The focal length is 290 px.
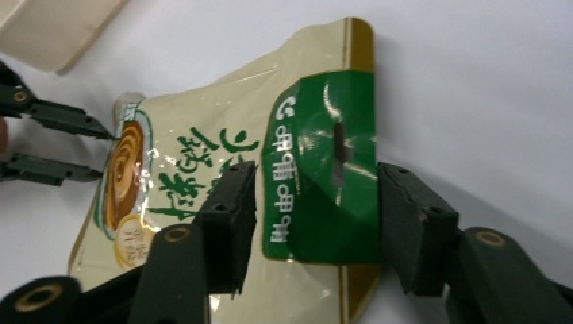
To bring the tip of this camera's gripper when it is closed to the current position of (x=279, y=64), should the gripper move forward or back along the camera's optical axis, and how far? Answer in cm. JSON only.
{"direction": "forward", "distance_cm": 4.0}

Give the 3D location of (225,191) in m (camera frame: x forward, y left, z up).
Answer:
(0.081, 0.017, -0.008)

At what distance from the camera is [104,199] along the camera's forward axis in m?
0.164

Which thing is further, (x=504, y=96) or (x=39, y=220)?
(x=39, y=220)

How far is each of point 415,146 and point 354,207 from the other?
3.9 cm

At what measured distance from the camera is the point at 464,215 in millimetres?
103

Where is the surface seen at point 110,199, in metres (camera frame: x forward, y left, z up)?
(0.160, 0.096, -0.021)

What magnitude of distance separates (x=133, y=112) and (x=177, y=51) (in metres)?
0.062

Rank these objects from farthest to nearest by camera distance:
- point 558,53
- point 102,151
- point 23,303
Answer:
1. point 102,151
2. point 558,53
3. point 23,303

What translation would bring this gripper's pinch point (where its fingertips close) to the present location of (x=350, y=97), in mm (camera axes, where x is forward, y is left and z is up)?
(5, -17, 32)

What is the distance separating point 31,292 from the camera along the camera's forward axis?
0.053m

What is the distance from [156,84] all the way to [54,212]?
0.115m

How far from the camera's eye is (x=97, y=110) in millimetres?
223

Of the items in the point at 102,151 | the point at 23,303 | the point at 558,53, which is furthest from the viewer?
the point at 102,151

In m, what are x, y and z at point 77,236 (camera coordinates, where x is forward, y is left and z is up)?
(0.185, 0.133, -0.048)

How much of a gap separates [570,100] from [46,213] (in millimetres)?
295

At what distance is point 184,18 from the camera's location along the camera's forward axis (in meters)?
0.213

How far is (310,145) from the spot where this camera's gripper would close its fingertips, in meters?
0.014

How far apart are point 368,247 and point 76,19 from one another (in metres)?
0.281

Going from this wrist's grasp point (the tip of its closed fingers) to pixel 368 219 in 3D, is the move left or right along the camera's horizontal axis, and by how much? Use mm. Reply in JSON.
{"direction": "right", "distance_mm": 19}

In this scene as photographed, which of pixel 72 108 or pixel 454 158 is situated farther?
pixel 72 108

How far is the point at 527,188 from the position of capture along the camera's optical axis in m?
0.098

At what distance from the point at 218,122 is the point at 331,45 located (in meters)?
0.067

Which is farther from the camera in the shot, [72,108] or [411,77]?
[72,108]

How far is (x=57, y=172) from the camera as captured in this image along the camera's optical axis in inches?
6.60

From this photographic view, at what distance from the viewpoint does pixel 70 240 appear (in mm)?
187

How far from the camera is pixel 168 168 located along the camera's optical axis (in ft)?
0.487
